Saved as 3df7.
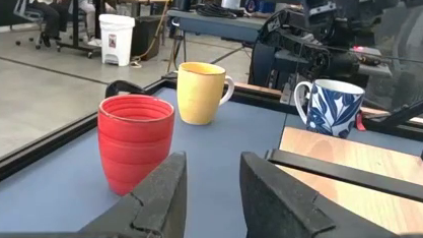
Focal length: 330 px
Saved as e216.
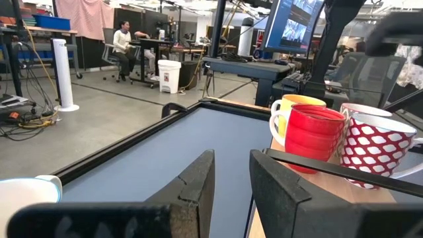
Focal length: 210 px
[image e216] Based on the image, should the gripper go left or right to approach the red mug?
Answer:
right
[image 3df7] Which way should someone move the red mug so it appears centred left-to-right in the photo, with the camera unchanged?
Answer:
right
